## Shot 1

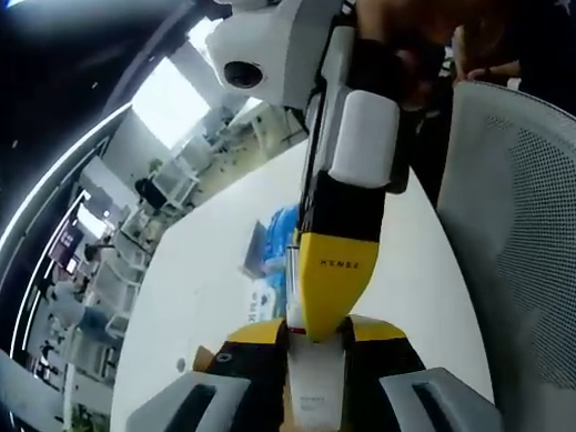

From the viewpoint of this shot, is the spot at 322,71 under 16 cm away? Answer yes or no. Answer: Yes
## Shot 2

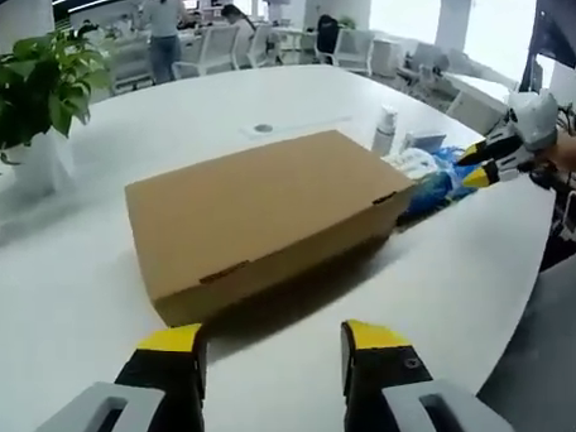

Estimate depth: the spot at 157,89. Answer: Somewhere near 82.1 cm.
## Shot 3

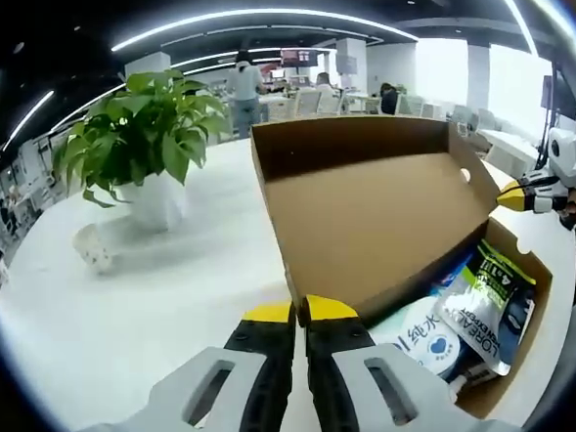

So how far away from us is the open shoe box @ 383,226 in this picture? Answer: I'd estimate 19.2 cm.
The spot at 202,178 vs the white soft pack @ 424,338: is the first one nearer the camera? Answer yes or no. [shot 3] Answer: No
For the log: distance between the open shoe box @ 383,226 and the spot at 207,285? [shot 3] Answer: Best guess: 24.1 cm.
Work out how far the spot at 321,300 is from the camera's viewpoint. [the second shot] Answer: Around 27.9 cm.
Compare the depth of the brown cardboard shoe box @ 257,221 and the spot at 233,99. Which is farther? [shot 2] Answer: It's the spot at 233,99.
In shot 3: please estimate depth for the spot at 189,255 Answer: 32.0 cm.
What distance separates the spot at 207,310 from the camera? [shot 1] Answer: Around 51.7 cm.
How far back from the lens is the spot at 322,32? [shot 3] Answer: Its depth is about 410.8 cm.
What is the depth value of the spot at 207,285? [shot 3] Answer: The camera is 27.1 cm from the spot at 207,285.
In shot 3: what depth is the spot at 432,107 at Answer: That's 314.6 cm.
